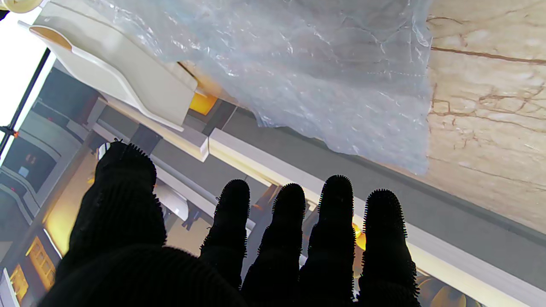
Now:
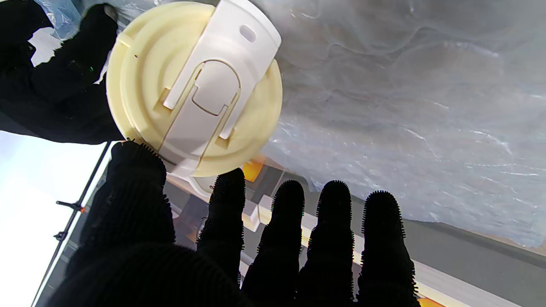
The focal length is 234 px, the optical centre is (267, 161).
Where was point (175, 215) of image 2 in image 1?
hidden
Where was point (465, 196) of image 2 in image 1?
[371, 119]
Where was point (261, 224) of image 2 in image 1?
[210, 155]
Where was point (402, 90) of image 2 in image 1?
out of view
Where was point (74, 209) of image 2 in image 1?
[6, 133]
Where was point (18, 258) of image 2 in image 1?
out of view
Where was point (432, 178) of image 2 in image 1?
[346, 98]
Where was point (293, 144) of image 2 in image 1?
[235, 63]
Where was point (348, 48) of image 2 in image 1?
out of view
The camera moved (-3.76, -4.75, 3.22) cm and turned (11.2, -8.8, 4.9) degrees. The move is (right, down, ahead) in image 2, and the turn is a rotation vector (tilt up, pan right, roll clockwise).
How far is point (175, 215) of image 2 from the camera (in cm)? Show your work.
Match in image 1: hidden, so can't triangulate
Depth ≈ 77.3 cm
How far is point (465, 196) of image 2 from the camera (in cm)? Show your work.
Match in image 1: (371, 119)
Lens distortion: small
With the camera's turn undone = (371, 119) rotated by (-11.2, 8.8, -4.9) degrees = (412, 153)
Parallax in x = 412 - 465 = -53 px
Pixels from centre = 412 - 267 = 145 px
Depth = (focal length · move right - pixels from centre · move ahead) / parallax = (234 · (-3.76) - 145 · 3.22) / (-53) = (-879.84 - 466.9) / (-53) = -1346.74 / (-53) = 25.4 cm
